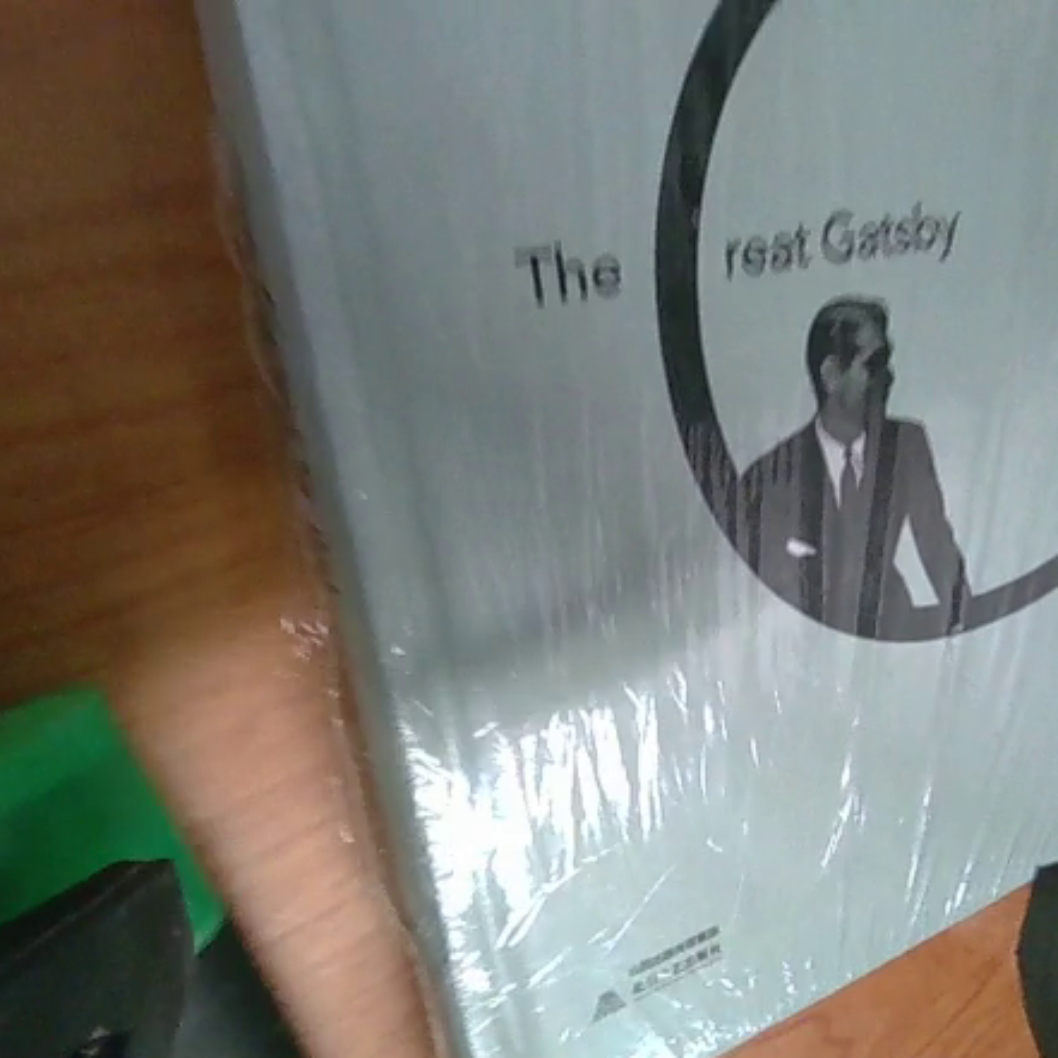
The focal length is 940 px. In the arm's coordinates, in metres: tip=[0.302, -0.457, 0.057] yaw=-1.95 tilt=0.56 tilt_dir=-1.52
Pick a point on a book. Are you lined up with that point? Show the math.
Book: at (742, 346)
Spot straight below the gripper: (505, 822)
Offset right in the picture ~ 0.033 m
Offset up in the picture ~ 0.057 m
Picture right, in the arm's axes = (cos(yaw), sin(yaw)) = (cos(-1.95), sin(-1.95)) = (-0.370, -0.929)
Picture up, in the arm's axes = (-sin(yaw), cos(yaw)) = (0.929, -0.370)
Move = offset right * picture right + offset up * picture up = 0.033 * (-0.370, -0.929) + 0.057 * (0.929, -0.370) = (0.041, -0.052) m
Target = tip + move = (0.302, -0.457) + (0.041, -0.052) = (0.343, -0.509) m
Length of the move = sqrt(0.041**2 + (-0.052)**2) = 0.066 m
Lined up (within 0.02 m)? 0.066 >= 0.02, so no
